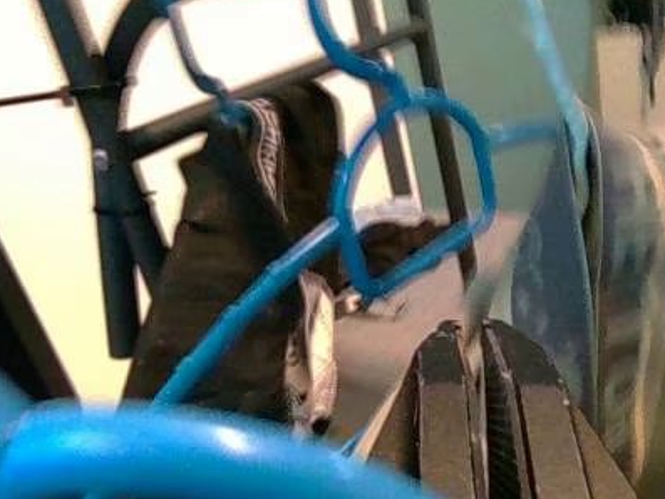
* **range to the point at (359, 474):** 0.065 meters.
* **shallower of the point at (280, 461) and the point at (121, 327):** The point at (280, 461).
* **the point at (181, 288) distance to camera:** 0.286 meters.
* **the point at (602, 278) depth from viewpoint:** 0.122 meters.
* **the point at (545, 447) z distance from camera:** 0.074 meters.
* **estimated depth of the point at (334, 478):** 0.063 meters.
